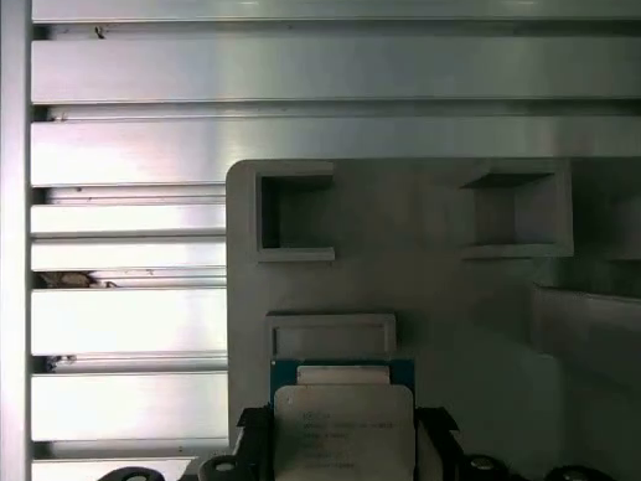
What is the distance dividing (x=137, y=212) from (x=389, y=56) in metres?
0.142

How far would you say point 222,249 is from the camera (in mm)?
231

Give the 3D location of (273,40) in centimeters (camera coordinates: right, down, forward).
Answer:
(-2.3, -9.6, 23.5)

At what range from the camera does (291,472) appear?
0.143 metres

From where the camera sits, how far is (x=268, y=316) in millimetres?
213

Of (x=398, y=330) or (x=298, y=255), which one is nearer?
(x=298, y=255)

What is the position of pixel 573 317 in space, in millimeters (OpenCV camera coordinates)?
(102, 31, 198)

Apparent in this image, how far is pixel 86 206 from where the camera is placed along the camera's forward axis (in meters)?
0.230

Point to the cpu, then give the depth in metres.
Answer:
[342,445], 0.143 metres

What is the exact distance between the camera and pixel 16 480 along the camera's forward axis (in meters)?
0.225

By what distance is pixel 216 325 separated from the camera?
0.752ft

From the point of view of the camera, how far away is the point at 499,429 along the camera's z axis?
0.227 metres

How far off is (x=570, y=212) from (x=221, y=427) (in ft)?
0.584

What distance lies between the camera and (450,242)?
22.8 cm

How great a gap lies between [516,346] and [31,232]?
0.235 m

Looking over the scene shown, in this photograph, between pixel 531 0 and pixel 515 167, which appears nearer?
pixel 515 167

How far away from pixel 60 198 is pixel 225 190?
0.080 m
